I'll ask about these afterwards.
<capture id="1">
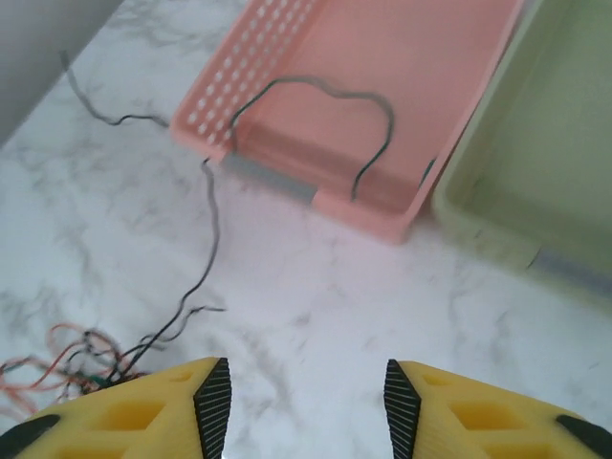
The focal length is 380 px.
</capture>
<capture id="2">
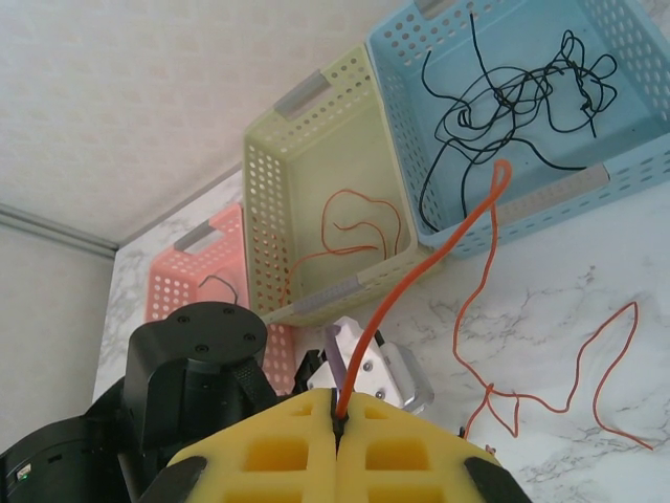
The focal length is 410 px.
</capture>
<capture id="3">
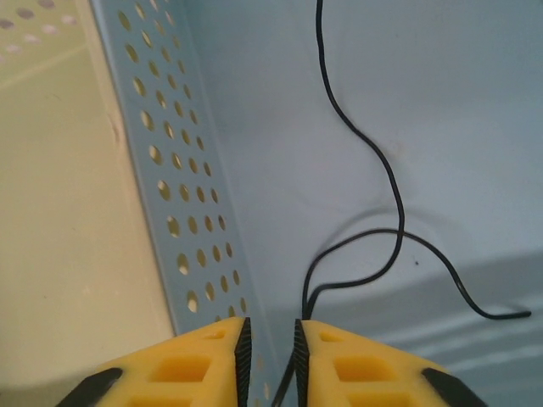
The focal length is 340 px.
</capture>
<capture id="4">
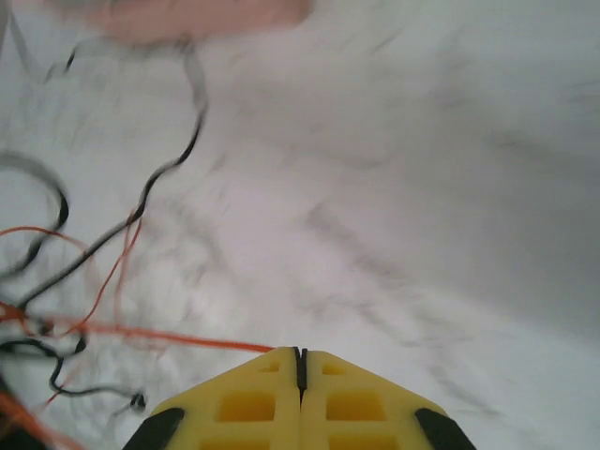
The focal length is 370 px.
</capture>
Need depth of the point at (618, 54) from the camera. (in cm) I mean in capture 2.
36.2 cm.
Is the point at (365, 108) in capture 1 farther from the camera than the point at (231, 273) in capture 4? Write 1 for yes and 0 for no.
1
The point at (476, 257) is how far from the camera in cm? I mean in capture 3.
16.8 cm.
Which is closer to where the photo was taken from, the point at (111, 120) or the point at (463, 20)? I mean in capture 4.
The point at (463, 20).
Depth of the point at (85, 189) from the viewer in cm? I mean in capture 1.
42.1 cm.
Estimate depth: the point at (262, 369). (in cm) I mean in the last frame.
7.9 cm.
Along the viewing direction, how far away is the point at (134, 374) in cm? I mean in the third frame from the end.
21.3 cm.
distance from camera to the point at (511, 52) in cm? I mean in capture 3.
16.7 cm.
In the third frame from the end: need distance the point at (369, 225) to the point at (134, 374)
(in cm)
32.6 cm.
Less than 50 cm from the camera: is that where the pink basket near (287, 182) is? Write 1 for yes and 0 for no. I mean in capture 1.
1
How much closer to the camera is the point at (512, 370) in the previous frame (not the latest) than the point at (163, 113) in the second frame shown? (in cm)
45.7 cm.
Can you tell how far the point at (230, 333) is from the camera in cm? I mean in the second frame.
23.5 cm.
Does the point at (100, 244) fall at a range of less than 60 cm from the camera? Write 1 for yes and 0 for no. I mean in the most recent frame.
1
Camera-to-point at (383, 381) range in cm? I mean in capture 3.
6.1 cm.
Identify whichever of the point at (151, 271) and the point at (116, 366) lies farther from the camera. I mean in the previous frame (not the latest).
The point at (151, 271).
